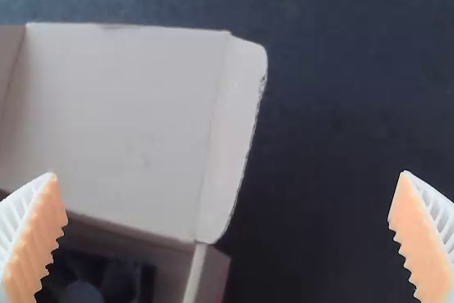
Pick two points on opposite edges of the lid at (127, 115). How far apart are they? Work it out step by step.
True span ≈ 12.5 cm
Edge pixels: (102, 219), (150, 27)
Span in pixels = √((150 − 102)² + (219 − 27)²) = 198 px
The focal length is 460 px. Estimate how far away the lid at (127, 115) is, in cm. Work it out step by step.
Depth = focal length × true span / span in pixels = 460 × 12.5 / 198 = 29.0 cm
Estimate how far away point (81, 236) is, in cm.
34.9
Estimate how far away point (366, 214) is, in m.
0.32
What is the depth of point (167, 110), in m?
0.27
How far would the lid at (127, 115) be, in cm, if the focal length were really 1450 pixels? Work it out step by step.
Depth = focal length × true span / span in pixels = 1450 × 12.5 / 198 = 91.5 cm
